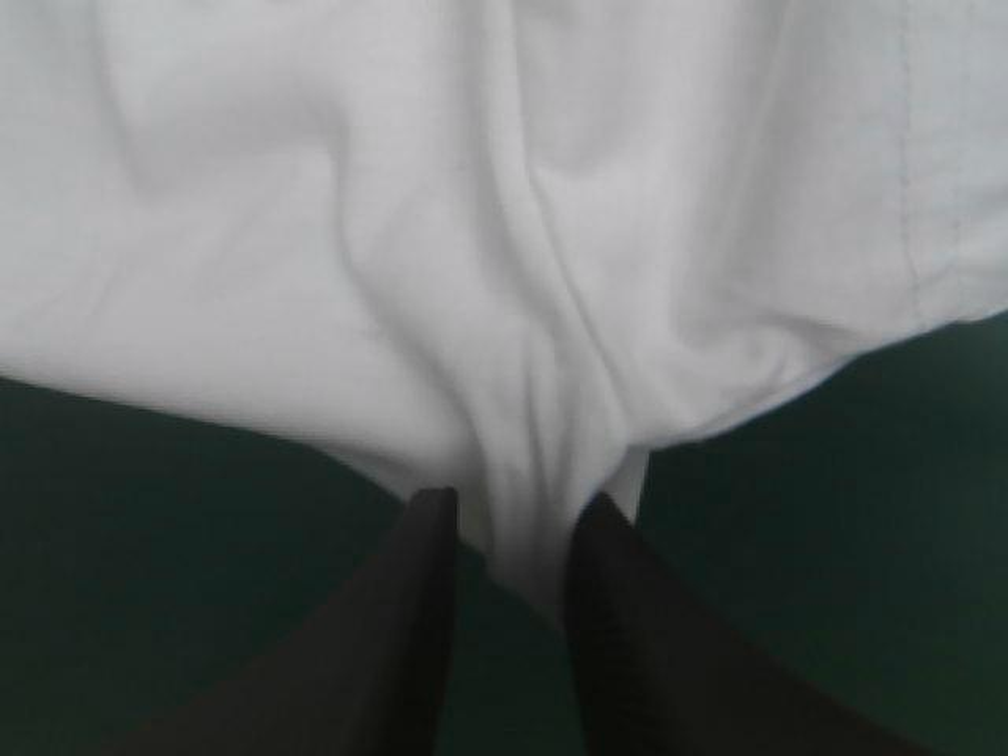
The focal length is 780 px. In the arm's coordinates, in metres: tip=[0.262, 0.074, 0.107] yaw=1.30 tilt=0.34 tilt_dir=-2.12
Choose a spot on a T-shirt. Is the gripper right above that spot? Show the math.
T-shirt: pixel (518, 394)
Where the gripper would land: (512, 543)
Error right in the image ≈ -0.002 m
Error up in the image ≈ 0.022 m
Image right, in the arm's axes = (cos(yaw), sin(yaw)) = (cos(1.30), sin(1.30)) = (0.267, 0.964)
Image up, in the arm's axes = (-sin(yaw), cos(yaw)) = (-0.964, 0.267)
Move = error right * image right + error up * image up = -0.002 * (0.267, 0.964) + 0.022 * (-0.964, 0.267) = (-0.022, 0.004) m
Target = tip + move = (0.262, 0.074) + (-0.022, 0.004) = (0.240, 0.078) m
Length of the move = sqrt((-0.022)^2 + 0.004^2) = 0.022 m
Lined up (within 0.02 m)? 0.022 >= 0.02, so no
